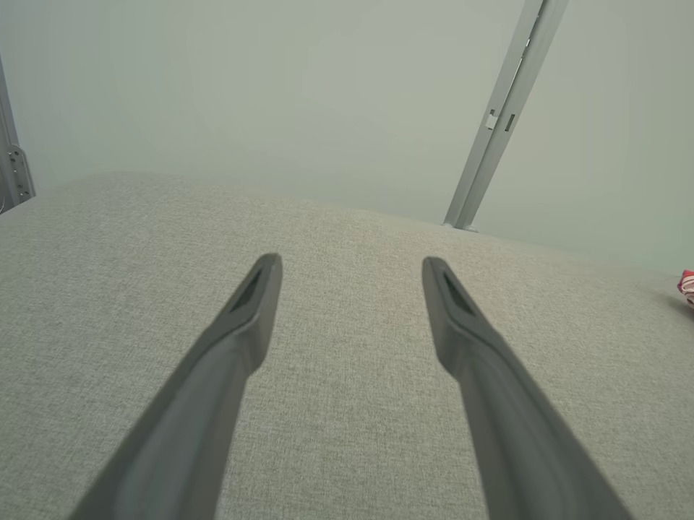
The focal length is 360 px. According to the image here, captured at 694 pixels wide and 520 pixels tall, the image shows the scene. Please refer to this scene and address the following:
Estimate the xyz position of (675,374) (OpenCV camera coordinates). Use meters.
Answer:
(0.286, 0.100, 0.302)

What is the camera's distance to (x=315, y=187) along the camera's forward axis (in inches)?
27.28

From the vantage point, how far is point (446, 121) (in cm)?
63.6

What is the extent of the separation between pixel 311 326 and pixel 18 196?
71.7 cm

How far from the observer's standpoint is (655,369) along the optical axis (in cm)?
30.2

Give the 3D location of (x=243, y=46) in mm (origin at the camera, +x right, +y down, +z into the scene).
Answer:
(-160, -331, 529)

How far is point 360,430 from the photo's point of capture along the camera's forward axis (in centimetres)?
21.0

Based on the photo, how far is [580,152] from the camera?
685 mm

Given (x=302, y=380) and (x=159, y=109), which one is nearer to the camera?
(x=302, y=380)

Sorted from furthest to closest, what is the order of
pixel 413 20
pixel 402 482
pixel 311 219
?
pixel 413 20
pixel 311 219
pixel 402 482

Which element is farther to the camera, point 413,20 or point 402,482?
point 413,20

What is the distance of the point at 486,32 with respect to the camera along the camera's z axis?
552mm

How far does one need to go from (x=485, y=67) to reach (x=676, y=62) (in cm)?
34.3

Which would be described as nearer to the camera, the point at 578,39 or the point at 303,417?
the point at 303,417

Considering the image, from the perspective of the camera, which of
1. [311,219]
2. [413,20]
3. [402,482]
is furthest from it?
[413,20]

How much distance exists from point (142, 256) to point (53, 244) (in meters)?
0.074

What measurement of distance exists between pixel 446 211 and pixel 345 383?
1.916ft

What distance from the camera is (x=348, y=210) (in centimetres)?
44.9

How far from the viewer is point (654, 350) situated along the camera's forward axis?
32.4 centimetres

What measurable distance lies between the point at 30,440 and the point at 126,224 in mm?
207

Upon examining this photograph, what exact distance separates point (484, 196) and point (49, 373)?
29.06 inches

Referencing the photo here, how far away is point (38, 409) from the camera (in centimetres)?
18.1

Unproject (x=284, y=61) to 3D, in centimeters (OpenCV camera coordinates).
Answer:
(-10.0, -31.8, 55.1)
